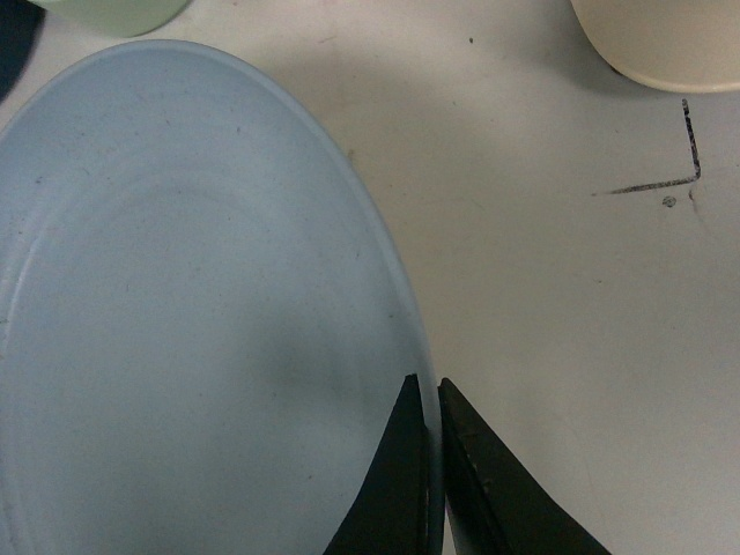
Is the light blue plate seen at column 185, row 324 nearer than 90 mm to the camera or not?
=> no
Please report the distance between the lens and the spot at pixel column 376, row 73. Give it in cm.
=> 22.0 cm
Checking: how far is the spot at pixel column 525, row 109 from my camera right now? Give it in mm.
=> 198 mm
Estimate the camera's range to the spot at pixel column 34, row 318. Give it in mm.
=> 175 mm
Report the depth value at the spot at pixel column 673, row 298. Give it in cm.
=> 17.2 cm
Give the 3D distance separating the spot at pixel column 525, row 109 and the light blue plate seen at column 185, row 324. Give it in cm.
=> 16.2 cm
